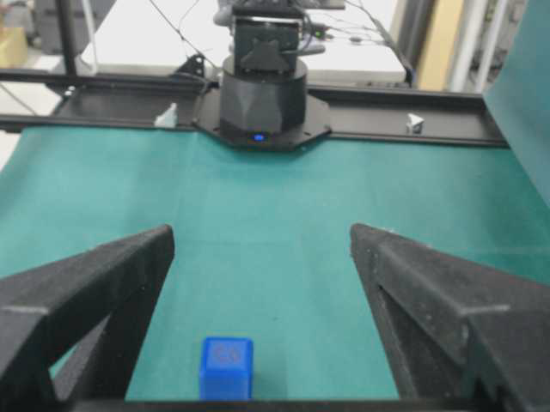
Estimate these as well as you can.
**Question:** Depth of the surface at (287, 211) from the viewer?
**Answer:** 64.5 cm

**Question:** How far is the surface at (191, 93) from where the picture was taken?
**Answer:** 86.5 cm

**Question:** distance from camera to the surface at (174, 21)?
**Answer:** 115.9 cm

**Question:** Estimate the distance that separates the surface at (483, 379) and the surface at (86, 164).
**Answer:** 66.6 cm

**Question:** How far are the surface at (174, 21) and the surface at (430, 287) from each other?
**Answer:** 115.9 cm

